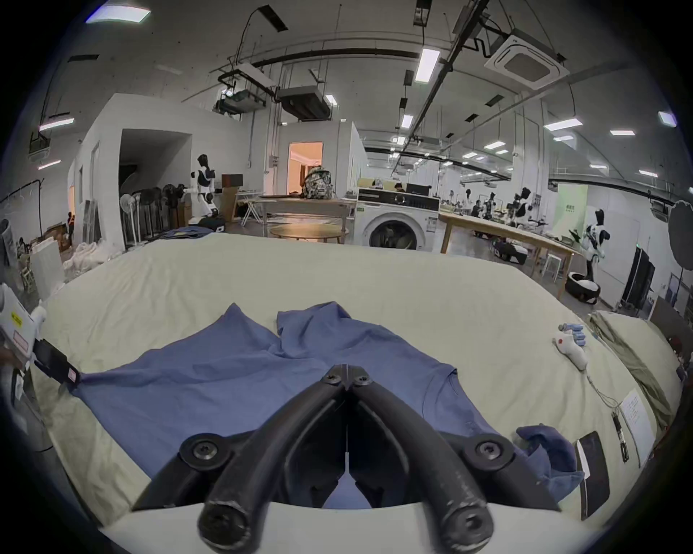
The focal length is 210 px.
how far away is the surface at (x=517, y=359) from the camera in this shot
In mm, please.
The depth is 299 mm.
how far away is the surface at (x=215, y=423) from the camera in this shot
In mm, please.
The depth is 181 mm.
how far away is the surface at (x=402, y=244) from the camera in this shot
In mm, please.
The depth is 1486 mm.
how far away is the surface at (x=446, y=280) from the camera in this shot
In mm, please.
The depth is 650 mm.
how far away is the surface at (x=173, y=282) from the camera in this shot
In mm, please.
The depth is 459 mm.
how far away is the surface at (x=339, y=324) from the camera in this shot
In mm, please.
The depth is 381 mm.
